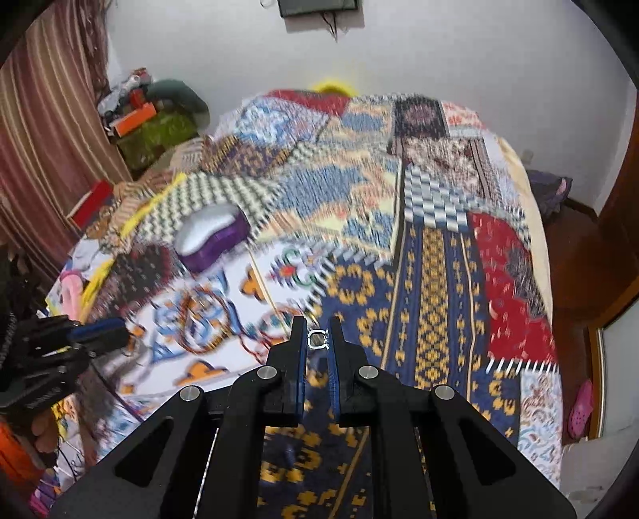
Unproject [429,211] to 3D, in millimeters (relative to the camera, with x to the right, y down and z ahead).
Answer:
(148, -66, 278)

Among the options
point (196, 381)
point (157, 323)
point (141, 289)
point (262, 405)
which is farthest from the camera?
point (141, 289)

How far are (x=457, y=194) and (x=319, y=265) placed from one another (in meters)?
0.248

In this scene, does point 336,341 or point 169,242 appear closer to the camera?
point 336,341

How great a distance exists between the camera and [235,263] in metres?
0.236

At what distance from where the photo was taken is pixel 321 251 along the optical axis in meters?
0.234

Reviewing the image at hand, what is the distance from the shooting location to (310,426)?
0.119 metres

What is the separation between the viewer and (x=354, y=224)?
0.819 feet

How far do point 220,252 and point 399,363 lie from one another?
0.767 feet

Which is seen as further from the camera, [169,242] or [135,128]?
[135,128]

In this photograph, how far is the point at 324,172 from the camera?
1.197 ft

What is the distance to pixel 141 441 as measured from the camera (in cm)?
4.1

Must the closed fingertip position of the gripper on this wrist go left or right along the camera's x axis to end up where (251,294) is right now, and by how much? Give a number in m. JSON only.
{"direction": "left", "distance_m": 0.053}

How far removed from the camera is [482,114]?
36.04 inches

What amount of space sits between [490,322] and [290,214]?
0.843ft

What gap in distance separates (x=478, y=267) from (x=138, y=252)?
0.478 meters

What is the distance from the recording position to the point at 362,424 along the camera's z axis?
2.58 inches

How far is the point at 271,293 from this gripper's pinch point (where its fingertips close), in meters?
0.084

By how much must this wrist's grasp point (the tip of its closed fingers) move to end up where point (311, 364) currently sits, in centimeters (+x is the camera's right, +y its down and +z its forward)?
(-0.1, 3.1, 2.7)

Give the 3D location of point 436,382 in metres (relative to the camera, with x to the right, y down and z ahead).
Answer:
(0.084, 0.079, 0.136)

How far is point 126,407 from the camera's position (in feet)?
0.394

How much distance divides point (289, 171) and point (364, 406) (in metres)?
0.430

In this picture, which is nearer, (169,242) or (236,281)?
(236,281)

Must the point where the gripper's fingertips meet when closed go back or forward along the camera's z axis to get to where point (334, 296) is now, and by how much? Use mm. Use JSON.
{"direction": "forward", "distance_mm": 69}

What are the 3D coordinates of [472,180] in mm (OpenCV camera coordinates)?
(310, -162, 383)

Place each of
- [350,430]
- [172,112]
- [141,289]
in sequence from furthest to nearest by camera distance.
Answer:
[172,112] → [141,289] → [350,430]

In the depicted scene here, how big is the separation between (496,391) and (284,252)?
0.733 feet
